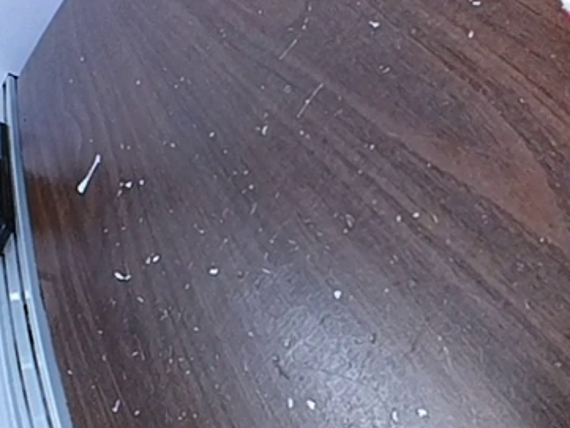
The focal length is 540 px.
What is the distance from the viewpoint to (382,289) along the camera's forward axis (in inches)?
7.12

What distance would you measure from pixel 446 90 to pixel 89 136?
28.9cm

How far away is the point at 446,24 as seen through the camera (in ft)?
0.64

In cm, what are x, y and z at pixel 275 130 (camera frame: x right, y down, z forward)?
(-0.4, -3.8, 24.2)

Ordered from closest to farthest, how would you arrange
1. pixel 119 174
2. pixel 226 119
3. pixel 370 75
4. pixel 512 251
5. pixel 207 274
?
pixel 512 251 → pixel 370 75 → pixel 207 274 → pixel 226 119 → pixel 119 174

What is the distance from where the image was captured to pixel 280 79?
0.824 feet

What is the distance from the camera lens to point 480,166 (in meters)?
0.17

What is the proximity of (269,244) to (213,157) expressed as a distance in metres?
0.07

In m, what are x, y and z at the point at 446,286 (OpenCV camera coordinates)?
(0.051, 0.023, 0.165)

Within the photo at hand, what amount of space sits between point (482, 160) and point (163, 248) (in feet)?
0.56

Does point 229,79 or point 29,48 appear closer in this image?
point 229,79

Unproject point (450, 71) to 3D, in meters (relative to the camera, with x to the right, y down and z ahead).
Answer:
(0.060, -0.053, 0.188)

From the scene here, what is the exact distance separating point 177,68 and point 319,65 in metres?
0.12

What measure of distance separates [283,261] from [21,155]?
1.338 feet

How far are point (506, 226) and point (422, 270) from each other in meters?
0.03

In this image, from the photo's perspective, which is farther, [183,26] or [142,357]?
[183,26]

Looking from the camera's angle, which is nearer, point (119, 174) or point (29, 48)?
point (119, 174)

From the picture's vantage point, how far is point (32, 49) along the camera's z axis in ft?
2.09

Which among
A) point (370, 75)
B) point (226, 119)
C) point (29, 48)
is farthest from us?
point (29, 48)

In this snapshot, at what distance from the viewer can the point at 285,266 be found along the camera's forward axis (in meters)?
0.21

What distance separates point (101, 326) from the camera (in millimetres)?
300

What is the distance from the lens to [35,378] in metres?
0.35

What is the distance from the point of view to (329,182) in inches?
8.32
